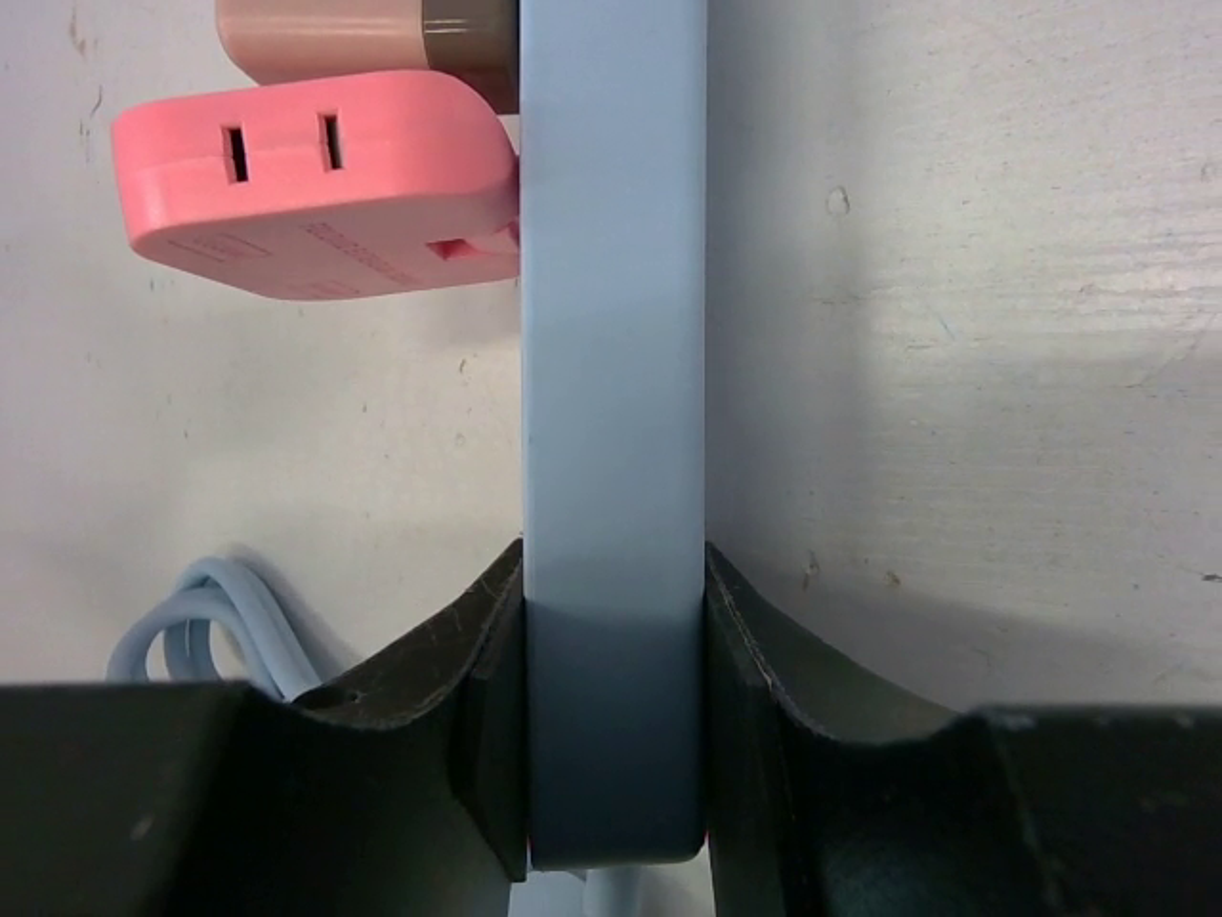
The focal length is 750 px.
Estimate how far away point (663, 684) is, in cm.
11.1
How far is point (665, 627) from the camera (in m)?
0.110
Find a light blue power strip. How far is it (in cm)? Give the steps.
Pixel: (613, 67)
Edges: (526, 434), (703, 434)
Span in the image = 703 − 526 = 177 px
Physical span ≈ 2.6 cm
Depth = focal length × physical span / span in the image = 750 × 2.6 / 177 = 11.0 cm
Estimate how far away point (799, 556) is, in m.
0.140
